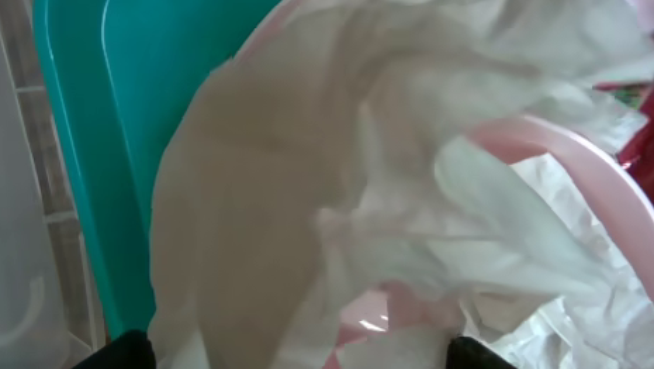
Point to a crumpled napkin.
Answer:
(414, 149)

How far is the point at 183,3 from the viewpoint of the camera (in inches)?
5.95

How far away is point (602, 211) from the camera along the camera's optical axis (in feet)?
0.386

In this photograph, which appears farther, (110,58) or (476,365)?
(110,58)

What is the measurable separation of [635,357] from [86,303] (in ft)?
0.590

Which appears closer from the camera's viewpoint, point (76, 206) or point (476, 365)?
point (476, 365)

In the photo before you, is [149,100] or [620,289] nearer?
[620,289]

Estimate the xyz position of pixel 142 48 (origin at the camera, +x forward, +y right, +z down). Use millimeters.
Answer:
(155, -64, -47)

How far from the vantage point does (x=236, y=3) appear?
151 millimetres

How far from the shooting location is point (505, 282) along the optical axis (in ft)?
0.345

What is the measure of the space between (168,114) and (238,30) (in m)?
0.039

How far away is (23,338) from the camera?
0.579 feet

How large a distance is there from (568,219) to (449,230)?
37 millimetres

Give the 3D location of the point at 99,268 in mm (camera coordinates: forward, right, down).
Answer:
(160, -83, 30)

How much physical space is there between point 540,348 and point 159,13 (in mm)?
151

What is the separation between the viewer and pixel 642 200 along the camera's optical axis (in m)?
0.111

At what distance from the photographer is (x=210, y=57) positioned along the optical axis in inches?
6.12

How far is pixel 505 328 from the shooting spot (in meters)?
0.110
